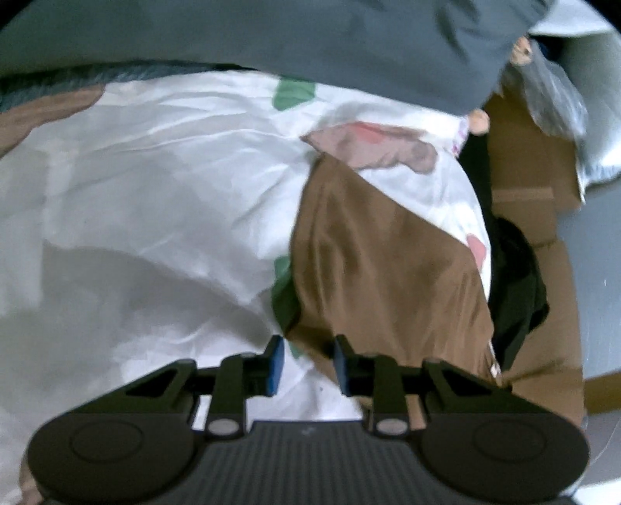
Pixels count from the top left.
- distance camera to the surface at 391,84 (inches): 10
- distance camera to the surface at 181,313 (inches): 6
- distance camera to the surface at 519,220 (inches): 25
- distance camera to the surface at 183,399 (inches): 3
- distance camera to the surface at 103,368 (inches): 5
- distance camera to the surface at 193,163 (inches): 7
